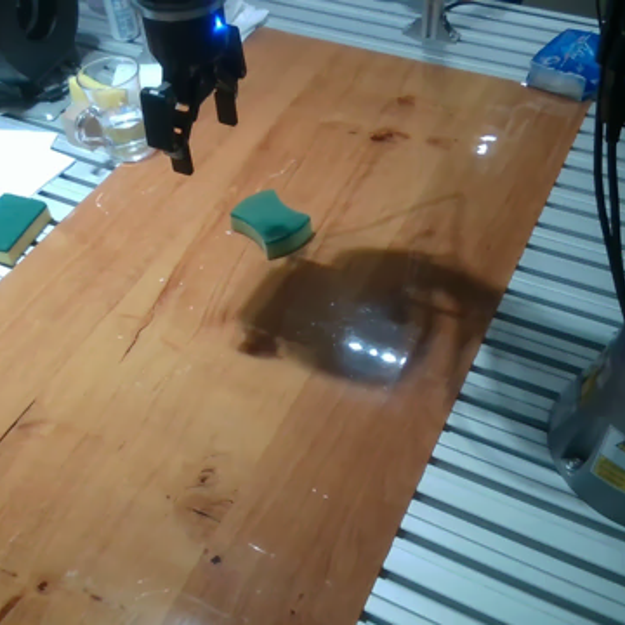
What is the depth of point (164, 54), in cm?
72.5
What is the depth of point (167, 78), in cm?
74.6
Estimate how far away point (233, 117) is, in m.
0.853
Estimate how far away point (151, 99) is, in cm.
72.8
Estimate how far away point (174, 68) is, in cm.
73.1
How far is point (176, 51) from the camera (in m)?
0.717
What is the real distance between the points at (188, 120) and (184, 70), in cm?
4.7
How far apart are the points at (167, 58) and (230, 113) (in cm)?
13.5
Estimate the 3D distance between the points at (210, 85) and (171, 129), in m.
0.075
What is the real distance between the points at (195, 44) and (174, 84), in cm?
4.5
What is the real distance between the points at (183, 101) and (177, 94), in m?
0.016
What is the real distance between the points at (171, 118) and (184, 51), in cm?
6.2
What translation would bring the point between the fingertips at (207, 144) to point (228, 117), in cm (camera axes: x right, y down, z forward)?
2.0, -3.4, 1.8
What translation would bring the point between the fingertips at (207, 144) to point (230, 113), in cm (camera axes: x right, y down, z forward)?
2.2, -3.6, 1.3
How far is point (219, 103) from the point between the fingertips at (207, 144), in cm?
4.9
